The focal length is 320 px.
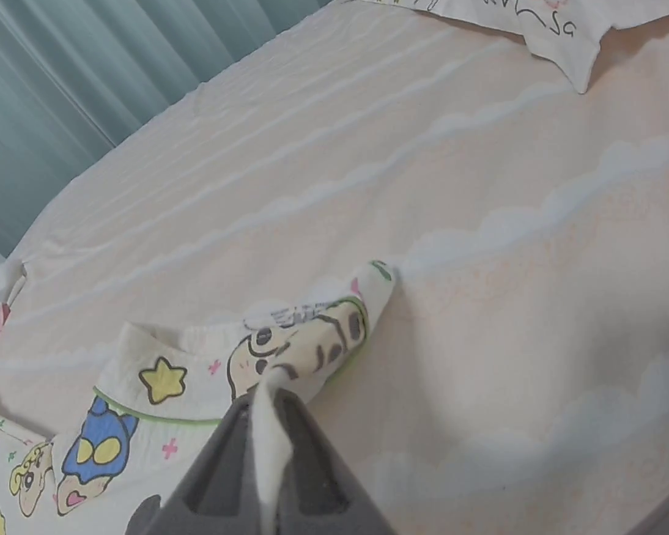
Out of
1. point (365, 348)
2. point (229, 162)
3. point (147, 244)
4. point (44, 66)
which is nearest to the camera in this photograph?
point (365, 348)

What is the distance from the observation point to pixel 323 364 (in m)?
0.092

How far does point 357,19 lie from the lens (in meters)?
0.423

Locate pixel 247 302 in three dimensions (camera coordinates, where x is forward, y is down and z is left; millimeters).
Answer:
(155, 18, 43)

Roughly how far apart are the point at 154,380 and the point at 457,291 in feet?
0.398

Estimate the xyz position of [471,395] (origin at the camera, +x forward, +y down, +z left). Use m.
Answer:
(0.092, 0.038, -0.042)

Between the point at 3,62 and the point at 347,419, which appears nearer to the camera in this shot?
the point at 347,419

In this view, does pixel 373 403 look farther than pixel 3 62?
No

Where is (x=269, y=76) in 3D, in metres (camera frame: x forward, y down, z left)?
(0.449, -0.310, 0.095)

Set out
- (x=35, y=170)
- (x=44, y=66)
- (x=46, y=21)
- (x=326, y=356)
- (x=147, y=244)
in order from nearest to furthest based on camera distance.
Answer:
1. (x=326, y=356)
2. (x=147, y=244)
3. (x=46, y=21)
4. (x=44, y=66)
5. (x=35, y=170)

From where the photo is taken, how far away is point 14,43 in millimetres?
712

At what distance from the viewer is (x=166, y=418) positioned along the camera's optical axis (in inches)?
4.21

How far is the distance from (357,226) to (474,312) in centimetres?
7.1

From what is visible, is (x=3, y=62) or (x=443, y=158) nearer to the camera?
(x=443, y=158)

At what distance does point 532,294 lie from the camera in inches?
3.99

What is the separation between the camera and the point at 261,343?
0.376 ft

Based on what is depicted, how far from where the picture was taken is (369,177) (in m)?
0.176

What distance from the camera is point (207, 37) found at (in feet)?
3.185

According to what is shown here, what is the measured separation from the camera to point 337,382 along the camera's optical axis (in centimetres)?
11.0

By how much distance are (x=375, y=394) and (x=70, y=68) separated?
165.5 centimetres

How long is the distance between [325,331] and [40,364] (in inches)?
11.58

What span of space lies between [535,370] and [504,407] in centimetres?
1.4

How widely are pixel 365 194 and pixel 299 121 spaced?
0.148 m
